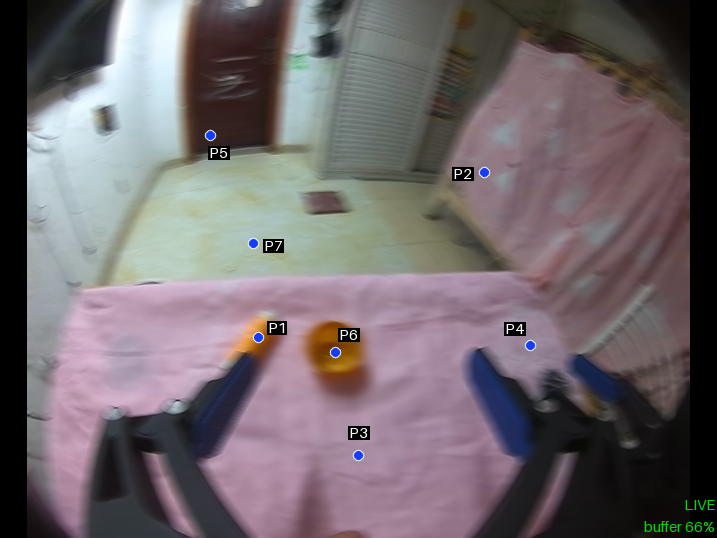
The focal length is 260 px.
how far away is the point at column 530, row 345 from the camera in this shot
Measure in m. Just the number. 0.23
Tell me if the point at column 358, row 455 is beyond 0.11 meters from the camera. yes
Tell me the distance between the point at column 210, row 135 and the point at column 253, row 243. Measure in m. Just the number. 1.44
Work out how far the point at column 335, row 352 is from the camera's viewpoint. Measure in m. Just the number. 0.19
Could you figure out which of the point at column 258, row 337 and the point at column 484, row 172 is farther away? point at column 484, row 172
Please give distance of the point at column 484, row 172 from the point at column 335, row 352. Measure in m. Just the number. 1.48
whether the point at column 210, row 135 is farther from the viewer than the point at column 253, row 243 yes
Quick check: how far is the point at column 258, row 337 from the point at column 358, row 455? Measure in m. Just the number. 0.11
